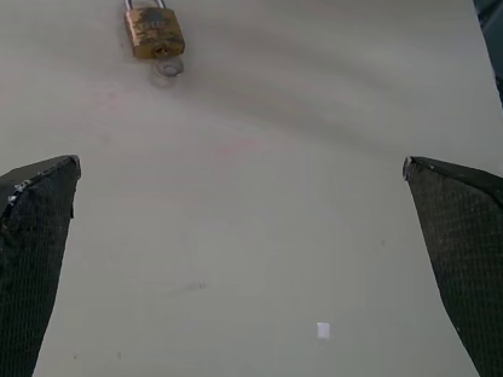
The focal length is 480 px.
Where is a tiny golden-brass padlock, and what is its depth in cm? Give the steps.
Position in the image: (154, 30)
Opposite edges: (127, 30), (176, 17)
Size in pixels = √((176 − 127)² + (30 − 17)²) = 51 px
Physical size ≈ 2.3 cm
Depth = focal length × physical size ÷ size in pixels = 480 × 2.3 ÷ 51 = 21.6 cm
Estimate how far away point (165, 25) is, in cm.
20.6
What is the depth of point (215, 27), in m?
0.222
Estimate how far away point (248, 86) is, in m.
0.205
